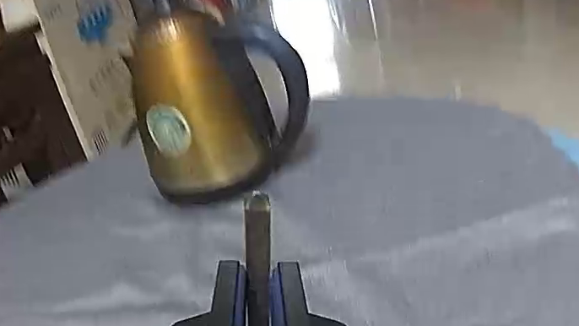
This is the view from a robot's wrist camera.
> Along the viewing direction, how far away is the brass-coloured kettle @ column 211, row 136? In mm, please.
561 mm
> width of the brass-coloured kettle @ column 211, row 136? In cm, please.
19.4 cm
